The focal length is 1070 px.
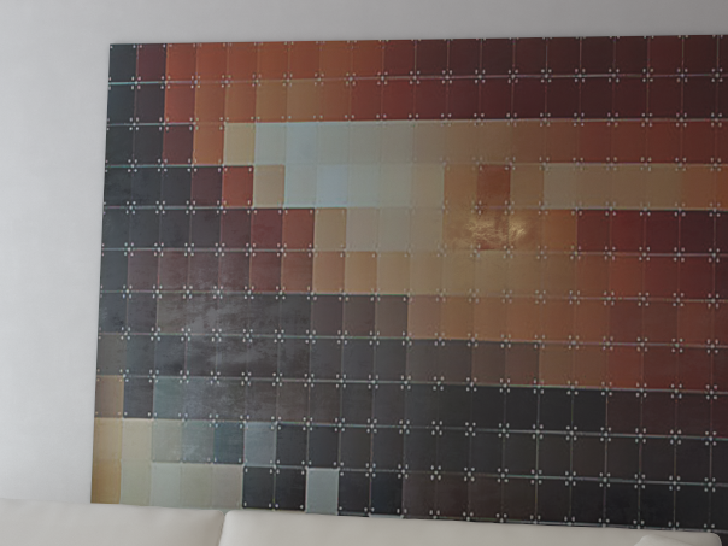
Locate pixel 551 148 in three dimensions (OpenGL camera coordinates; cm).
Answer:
(61, 40, -346)

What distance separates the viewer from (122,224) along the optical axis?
3705 mm

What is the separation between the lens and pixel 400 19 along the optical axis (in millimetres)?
3608

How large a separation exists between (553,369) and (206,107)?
1464 mm

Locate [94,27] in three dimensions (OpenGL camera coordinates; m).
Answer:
(-0.93, 0.85, -3.81)

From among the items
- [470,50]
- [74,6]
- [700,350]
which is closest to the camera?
[700,350]

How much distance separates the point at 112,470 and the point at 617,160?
1967 millimetres

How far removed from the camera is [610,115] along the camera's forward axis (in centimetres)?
344

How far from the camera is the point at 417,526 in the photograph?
109 inches

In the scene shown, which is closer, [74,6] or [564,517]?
[564,517]

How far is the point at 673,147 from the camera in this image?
11.1 feet

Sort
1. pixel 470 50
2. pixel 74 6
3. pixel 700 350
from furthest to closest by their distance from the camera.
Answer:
pixel 74 6, pixel 470 50, pixel 700 350

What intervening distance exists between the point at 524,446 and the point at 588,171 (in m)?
0.91

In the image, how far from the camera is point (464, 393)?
11.3ft

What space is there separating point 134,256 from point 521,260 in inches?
51.7

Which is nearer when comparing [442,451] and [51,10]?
[442,451]

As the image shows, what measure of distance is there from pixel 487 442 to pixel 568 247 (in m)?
0.68

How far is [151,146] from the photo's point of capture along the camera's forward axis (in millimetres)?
3712

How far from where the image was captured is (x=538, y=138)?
347cm

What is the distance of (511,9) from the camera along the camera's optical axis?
11.6 ft

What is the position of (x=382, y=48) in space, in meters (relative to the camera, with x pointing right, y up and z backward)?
(0.06, 0.74, -3.60)

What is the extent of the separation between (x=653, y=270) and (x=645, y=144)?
406mm

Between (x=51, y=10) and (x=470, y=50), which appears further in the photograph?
(x=51, y=10)
